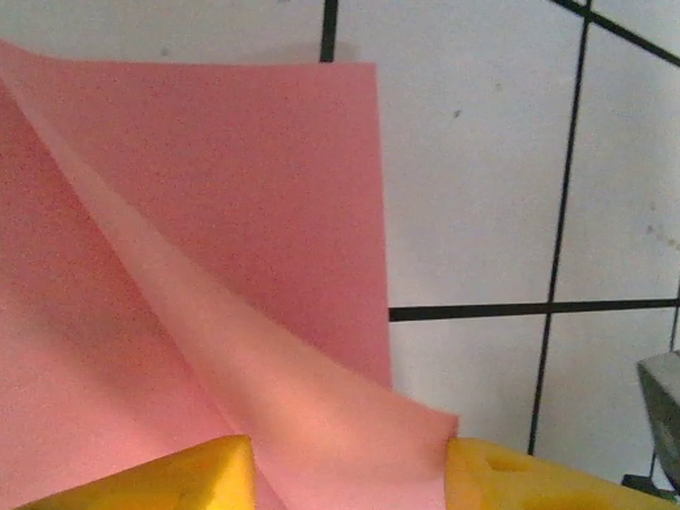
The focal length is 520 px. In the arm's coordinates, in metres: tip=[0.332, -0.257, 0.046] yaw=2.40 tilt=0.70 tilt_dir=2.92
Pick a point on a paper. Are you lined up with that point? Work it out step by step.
Paper: pixel (104, 347)
Where the gripper would land if lowered vertically: (281, 416)
Gap right in the picture ≈ -0.033 m
Gap up in the picture ≈ 0.017 m
Picture right, in the arm's axes = (cos(yaw), sin(yaw)) = (cos(2.40), sin(2.40)) = (-0.737, 0.675)
Picture up, in the arm's axes = (-sin(yaw), cos(yaw)) = (-0.675, -0.737)
Move = gap right × picture right + gap up × picture up = -0.033 × (-0.737, 0.675) + 0.017 × (-0.675, -0.737) = (0.013, -0.035) m
New position = tip + move = (0.332, -0.257) + (0.013, -0.035) = (0.345, -0.292) m
Length of the move = √(0.013² + (-0.035)²) = 0.037 m
Lined up (within 0.02 m)? 0.037 ≥ 0.02, so no
